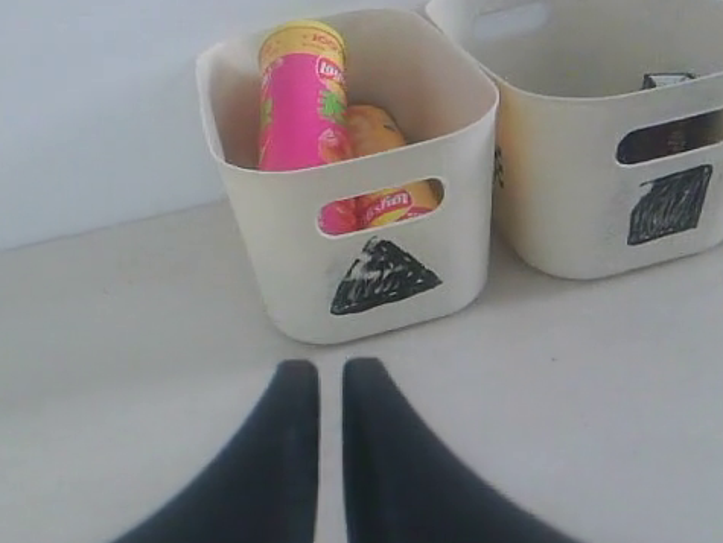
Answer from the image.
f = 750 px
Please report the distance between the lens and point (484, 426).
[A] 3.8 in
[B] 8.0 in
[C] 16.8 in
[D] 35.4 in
C
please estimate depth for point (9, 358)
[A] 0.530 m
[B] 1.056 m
A
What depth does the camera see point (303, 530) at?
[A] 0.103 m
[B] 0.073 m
B
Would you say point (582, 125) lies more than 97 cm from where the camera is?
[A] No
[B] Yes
A
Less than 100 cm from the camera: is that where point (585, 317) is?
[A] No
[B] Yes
B
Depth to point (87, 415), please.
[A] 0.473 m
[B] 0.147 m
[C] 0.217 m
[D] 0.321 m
A
